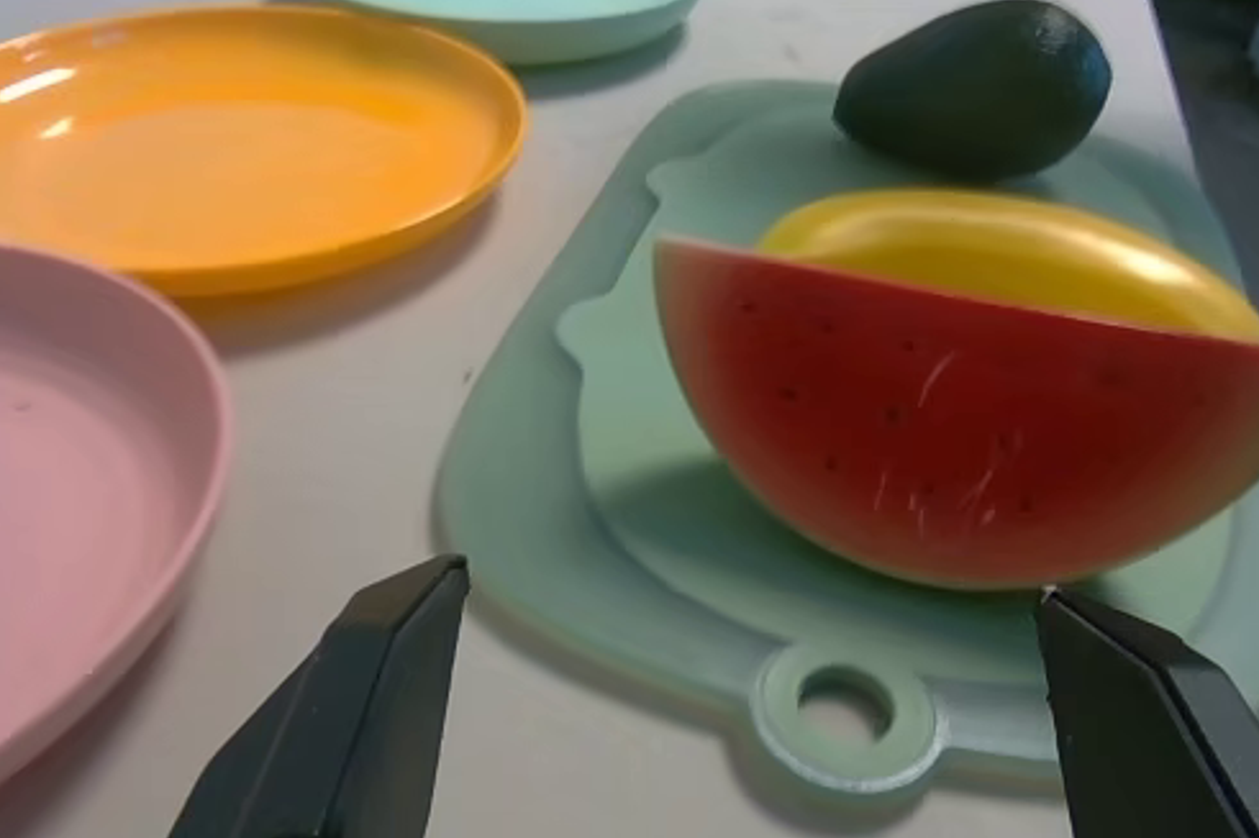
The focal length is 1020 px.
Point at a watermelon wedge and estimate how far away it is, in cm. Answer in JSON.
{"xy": [960, 442], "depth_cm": 19.1}
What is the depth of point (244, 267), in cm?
25.6
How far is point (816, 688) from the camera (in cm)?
19.8
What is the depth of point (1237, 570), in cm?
22.0
